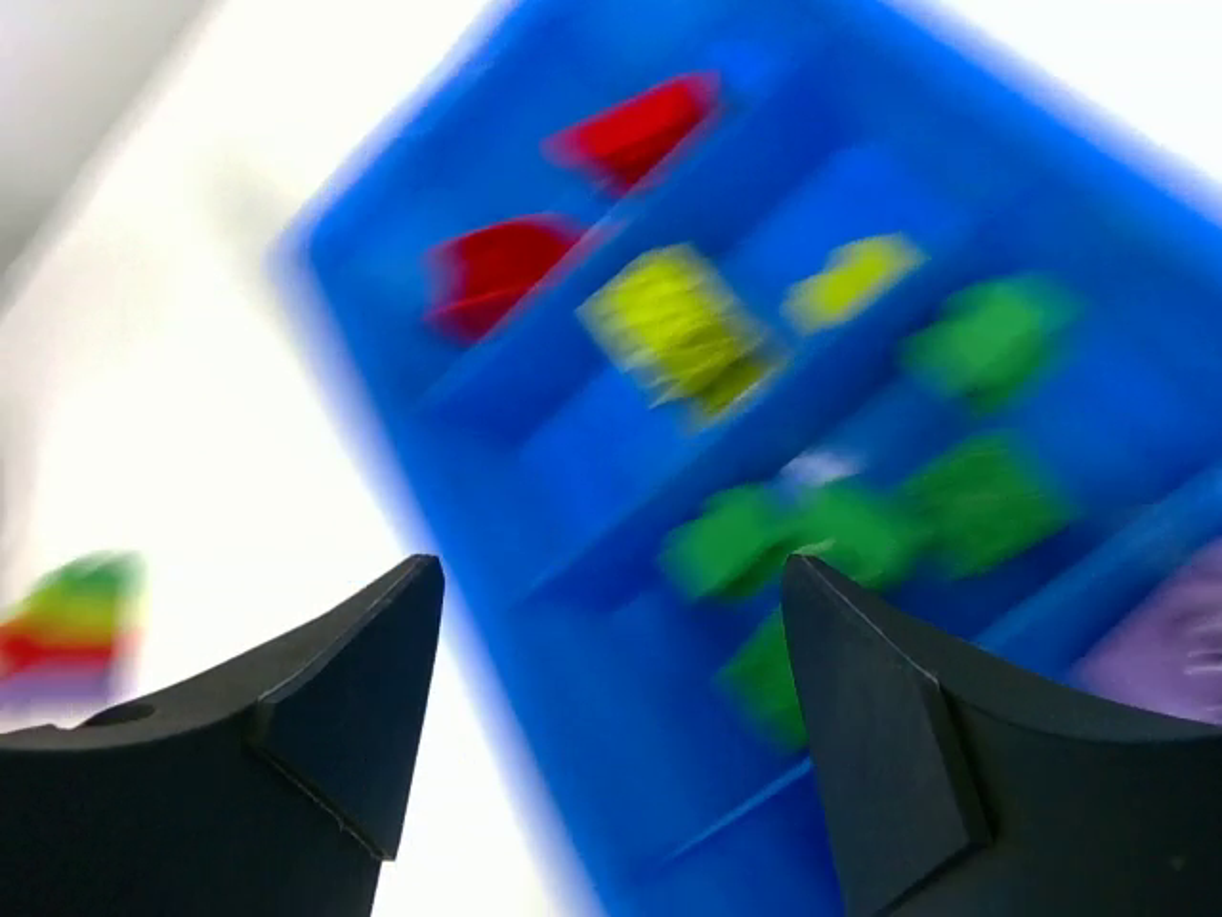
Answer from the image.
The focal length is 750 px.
Q: Work out how far the purple lego at (x=1156, y=663) is from the camera's viewpoint. Use inches. A rough figure will do.
A: 7 in
Q: Does the green lego at (x=986, y=507) fit in 2 in of space side to side?
A: yes
Q: For this image, determine the depth of the bright-blue compartmented plastic tray. Use inches. A rough figure will do.
A: 12 in
